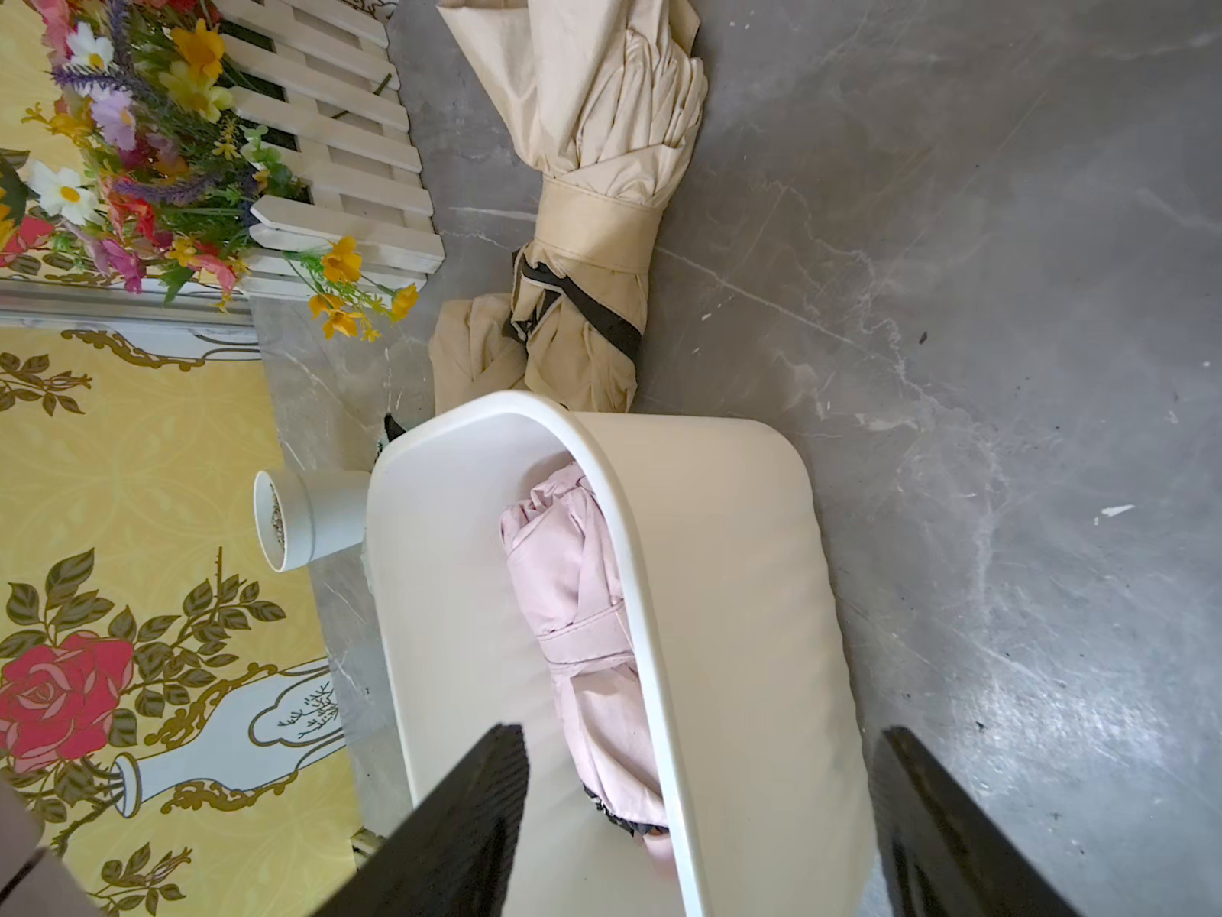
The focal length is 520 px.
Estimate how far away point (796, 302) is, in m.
0.24
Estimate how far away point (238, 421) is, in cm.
75.5
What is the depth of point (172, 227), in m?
0.31
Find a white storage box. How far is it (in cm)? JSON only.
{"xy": [700, 485], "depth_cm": 16.5}
